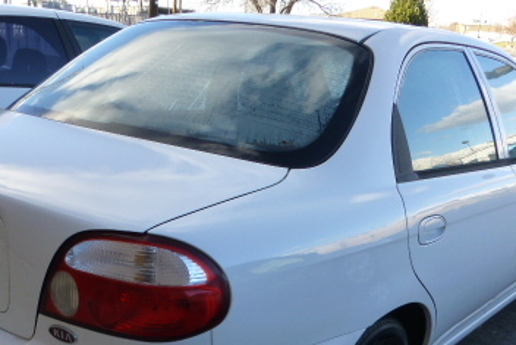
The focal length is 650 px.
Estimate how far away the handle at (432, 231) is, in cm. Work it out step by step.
Opposite edges: (431, 215), (431, 243)
True span ≈ 8.5 cm
Span in the image = 243 - 215 = 28 px
Depth = focal length · true span / span in the image = 650 · 8.5 / 28 = 197.3 cm
